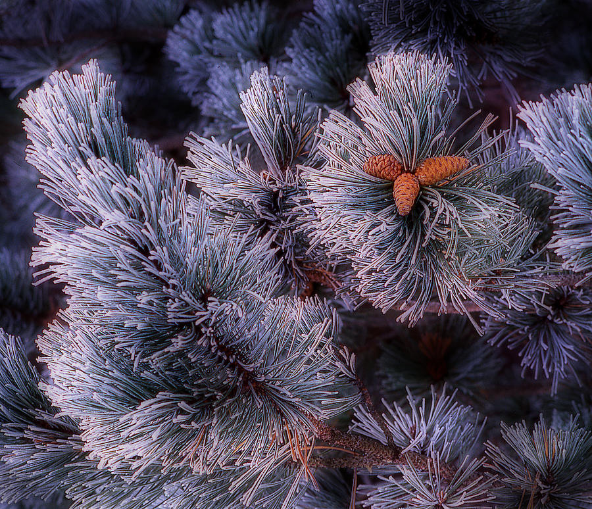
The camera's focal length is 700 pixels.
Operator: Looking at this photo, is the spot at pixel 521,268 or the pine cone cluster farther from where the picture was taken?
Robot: The spot at pixel 521,268
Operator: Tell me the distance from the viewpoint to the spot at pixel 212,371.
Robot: 39.4 cm
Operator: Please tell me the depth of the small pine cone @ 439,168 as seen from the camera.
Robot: 39.6 cm
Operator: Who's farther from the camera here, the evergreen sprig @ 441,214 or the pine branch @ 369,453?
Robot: The pine branch
